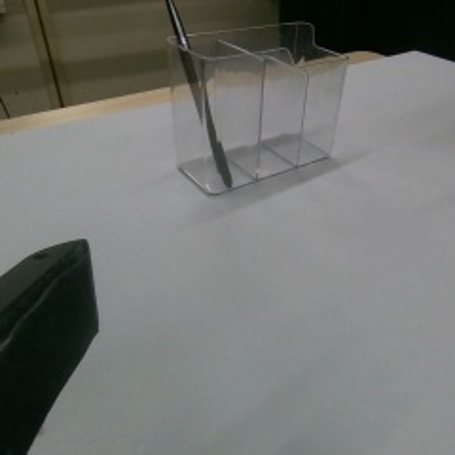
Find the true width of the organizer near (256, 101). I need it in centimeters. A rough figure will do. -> approx. 13 cm
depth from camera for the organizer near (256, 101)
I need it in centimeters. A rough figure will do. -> approx. 28 cm
